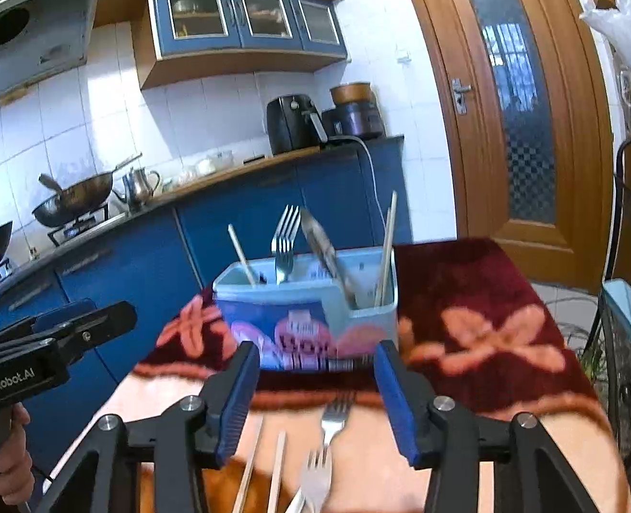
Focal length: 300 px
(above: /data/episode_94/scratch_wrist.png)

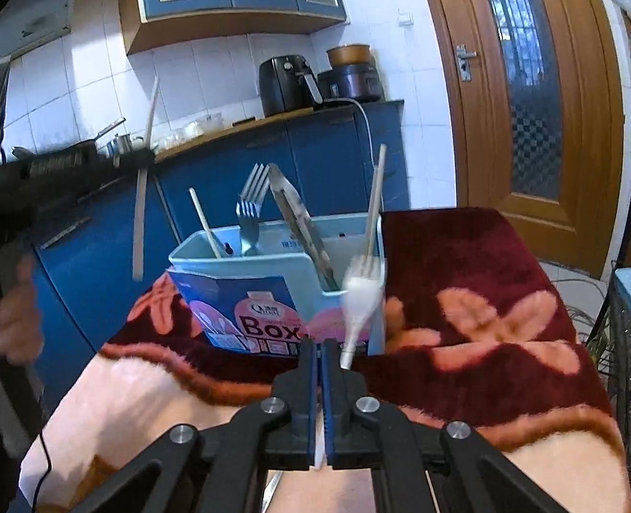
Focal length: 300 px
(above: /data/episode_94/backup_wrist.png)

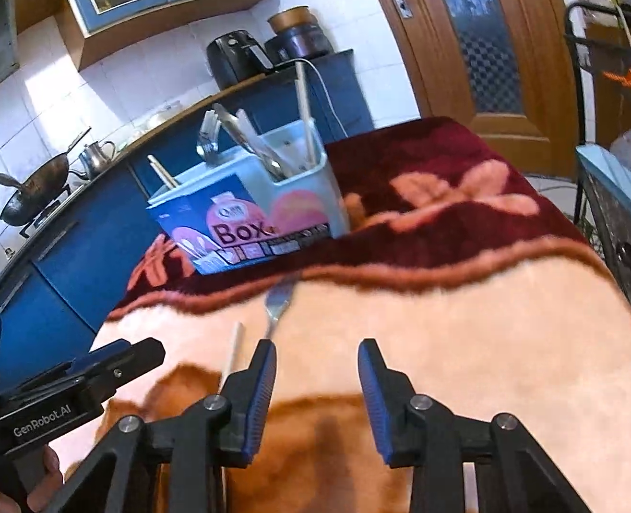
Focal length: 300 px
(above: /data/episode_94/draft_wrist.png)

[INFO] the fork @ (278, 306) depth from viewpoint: 9.2 inches
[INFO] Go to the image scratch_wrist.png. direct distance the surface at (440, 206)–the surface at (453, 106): 22.0 inches
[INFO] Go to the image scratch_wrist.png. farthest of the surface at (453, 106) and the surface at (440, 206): the surface at (440, 206)
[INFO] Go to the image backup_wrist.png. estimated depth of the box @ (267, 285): 8.2 inches
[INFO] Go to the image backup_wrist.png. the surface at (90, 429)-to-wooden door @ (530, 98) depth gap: 26.8 inches
